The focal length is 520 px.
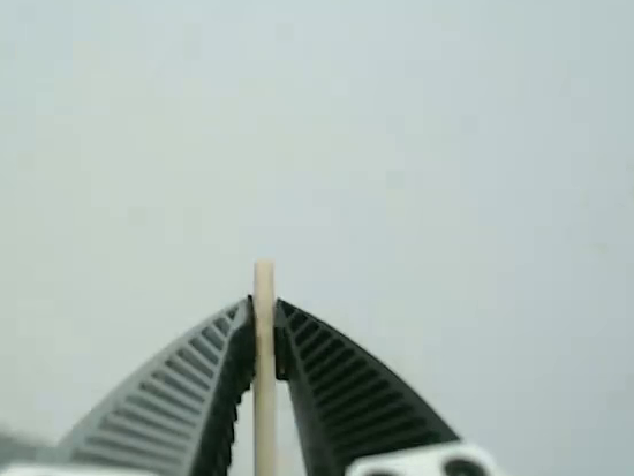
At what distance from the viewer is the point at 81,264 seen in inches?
16.64

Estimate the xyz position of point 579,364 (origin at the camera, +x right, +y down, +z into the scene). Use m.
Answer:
(0.204, 0.099, 0.410)

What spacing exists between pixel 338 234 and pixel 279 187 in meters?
0.059

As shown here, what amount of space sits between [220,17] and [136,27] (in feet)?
0.184

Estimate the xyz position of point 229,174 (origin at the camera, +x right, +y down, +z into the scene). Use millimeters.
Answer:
(-64, -47, 381)

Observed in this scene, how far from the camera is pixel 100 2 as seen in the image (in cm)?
33.1

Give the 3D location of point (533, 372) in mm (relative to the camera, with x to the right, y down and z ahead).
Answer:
(172, 107, 418)

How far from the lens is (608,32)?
326 millimetres

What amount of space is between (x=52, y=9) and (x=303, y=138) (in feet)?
0.600

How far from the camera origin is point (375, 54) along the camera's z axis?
348mm

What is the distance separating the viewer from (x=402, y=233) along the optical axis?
39.7 centimetres

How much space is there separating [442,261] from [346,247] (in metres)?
0.074

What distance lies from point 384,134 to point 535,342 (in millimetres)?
201

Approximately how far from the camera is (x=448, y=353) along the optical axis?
0.424 m

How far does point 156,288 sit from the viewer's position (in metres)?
0.424

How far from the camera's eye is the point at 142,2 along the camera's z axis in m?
0.331

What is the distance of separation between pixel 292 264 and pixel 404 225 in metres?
0.092

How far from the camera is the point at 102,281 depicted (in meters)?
0.427
